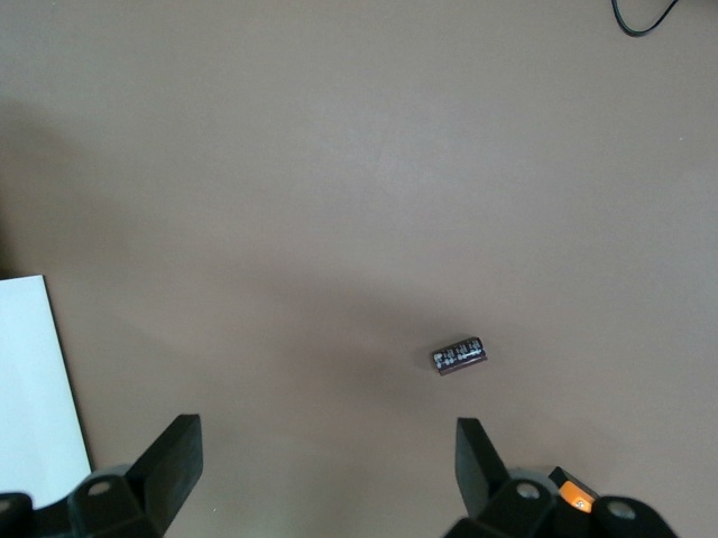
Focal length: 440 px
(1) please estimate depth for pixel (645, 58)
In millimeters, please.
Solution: The depth is 493 millimeters.
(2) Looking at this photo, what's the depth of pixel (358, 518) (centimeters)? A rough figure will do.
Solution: It's about 59 centimeters away.
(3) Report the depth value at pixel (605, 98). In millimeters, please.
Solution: About 501 millimeters from the camera.
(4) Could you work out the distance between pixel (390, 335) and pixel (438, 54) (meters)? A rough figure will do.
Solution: Best guess: 0.34 meters.
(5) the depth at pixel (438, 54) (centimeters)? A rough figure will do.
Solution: About 50 centimeters from the camera.
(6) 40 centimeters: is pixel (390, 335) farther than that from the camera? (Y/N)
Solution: Y
